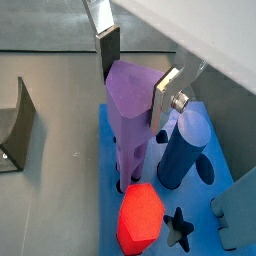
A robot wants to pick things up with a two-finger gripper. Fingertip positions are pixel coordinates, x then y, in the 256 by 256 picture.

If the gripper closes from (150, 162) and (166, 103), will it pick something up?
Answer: No

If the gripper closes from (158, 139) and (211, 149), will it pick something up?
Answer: Yes

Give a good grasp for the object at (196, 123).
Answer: [[165, 128], [205, 164]]

